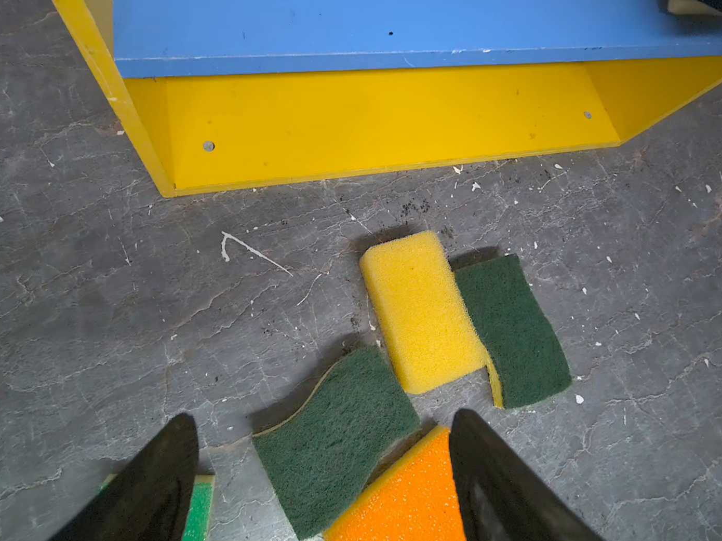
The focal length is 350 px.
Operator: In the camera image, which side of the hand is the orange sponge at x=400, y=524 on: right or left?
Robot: right
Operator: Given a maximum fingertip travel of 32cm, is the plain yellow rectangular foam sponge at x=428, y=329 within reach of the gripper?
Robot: yes
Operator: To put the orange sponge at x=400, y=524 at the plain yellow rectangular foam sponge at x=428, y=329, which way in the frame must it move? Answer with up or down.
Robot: up
